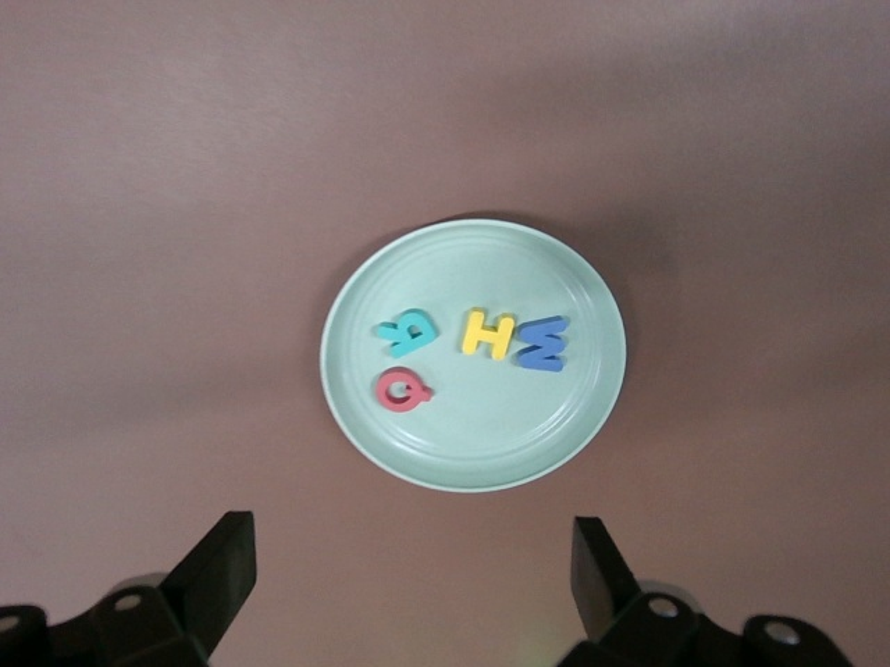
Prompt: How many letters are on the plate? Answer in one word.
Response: Four

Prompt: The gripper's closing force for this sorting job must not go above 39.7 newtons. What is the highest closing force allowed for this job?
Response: 39.7 newtons

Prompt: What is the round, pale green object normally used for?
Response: It is a plate, normally used for serving or holding food.

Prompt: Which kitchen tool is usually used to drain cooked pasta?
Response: A colander

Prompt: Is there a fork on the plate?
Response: No, there is no fork on the plate.

Prompt: how far is the hand from the mint green plate near (x=474, y=441) at the finger tips
Response: The fingertips are 239 mm from the mint green plate near (x=474, y=441).

